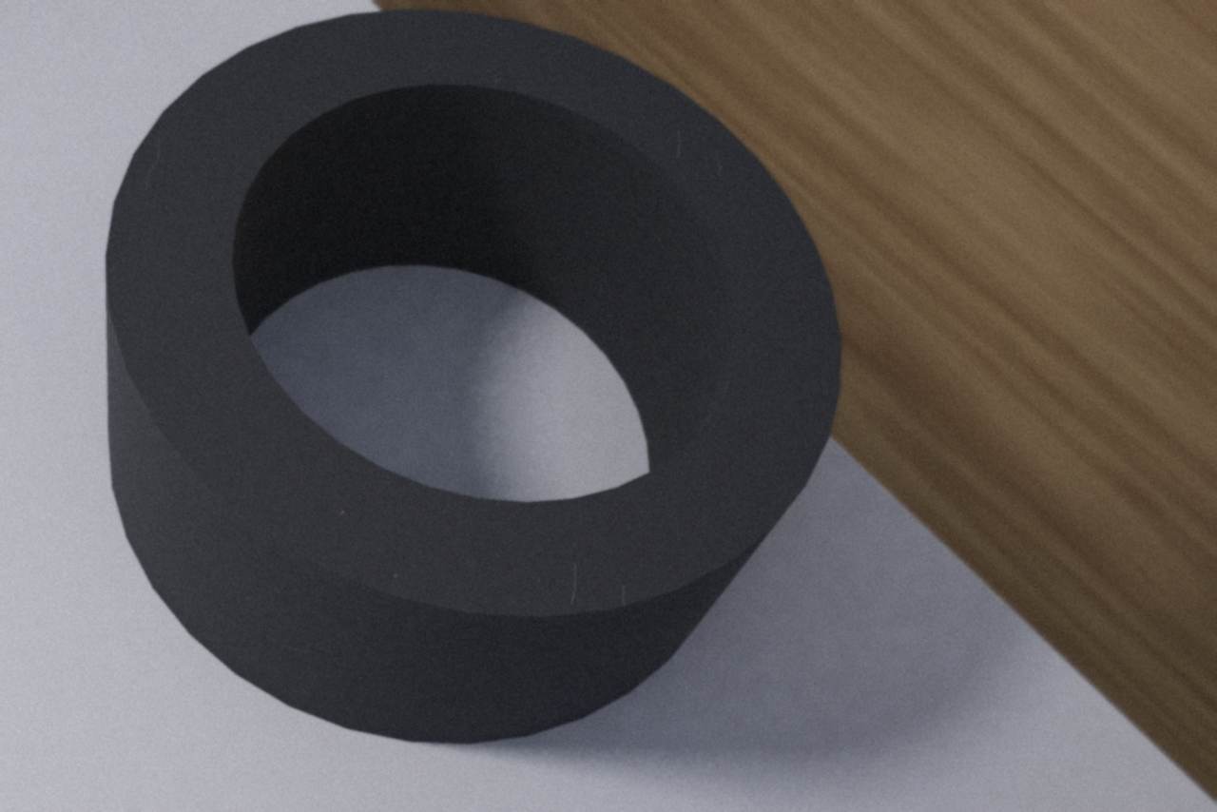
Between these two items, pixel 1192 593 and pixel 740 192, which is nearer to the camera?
pixel 740 192

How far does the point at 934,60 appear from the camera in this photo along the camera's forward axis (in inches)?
24.30

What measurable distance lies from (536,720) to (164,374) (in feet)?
0.254

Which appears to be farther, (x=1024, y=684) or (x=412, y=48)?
(x=1024, y=684)

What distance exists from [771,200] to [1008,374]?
466 millimetres

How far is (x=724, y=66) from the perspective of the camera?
0.701 meters

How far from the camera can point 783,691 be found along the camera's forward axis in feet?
0.812

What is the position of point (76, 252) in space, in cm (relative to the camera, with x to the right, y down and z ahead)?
(-9.3, -2.7, 25.6)

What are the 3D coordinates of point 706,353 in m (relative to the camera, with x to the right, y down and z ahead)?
(0.016, -0.009, 0.239)

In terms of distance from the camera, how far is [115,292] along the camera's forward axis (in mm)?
198

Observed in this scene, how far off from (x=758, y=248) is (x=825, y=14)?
0.441 meters

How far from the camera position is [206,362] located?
0.196 meters

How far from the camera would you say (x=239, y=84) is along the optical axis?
22.3 centimetres

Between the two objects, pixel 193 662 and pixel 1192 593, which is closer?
pixel 193 662

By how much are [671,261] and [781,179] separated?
48.1cm

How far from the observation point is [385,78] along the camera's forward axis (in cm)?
23.2

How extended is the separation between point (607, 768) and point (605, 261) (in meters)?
0.088

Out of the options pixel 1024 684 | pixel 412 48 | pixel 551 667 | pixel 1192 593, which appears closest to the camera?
pixel 551 667

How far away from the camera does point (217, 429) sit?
19.1cm

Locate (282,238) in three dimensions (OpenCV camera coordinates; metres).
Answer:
(-0.054, -0.028, 0.243)

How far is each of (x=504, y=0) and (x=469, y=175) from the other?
1.841ft

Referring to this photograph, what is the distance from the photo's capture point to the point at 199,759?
0.707 ft

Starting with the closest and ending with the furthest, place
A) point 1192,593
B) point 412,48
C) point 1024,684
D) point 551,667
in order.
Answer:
point 551,667, point 412,48, point 1024,684, point 1192,593
